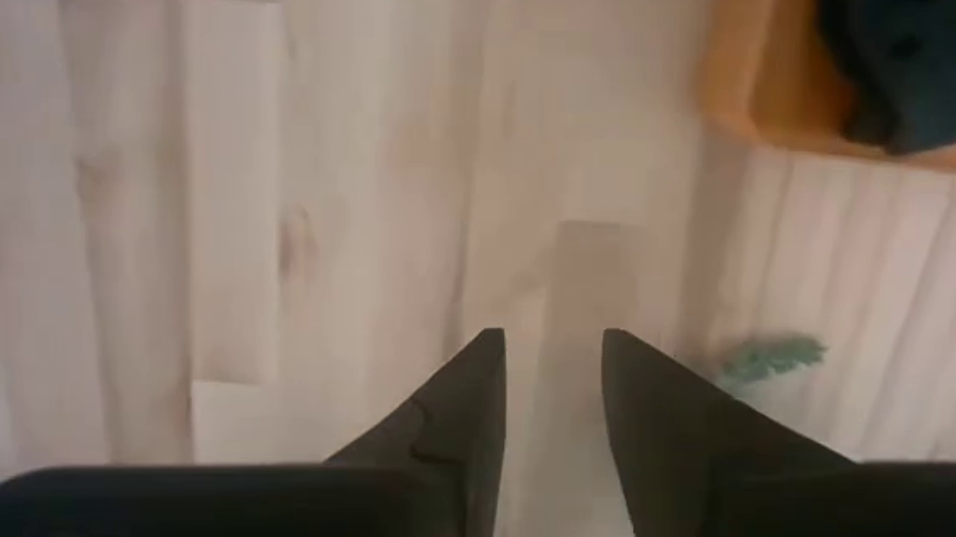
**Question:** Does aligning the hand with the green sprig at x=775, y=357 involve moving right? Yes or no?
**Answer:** yes

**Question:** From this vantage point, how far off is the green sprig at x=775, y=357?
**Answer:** approximately 31.3 cm

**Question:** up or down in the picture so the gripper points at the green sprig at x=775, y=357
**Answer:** down

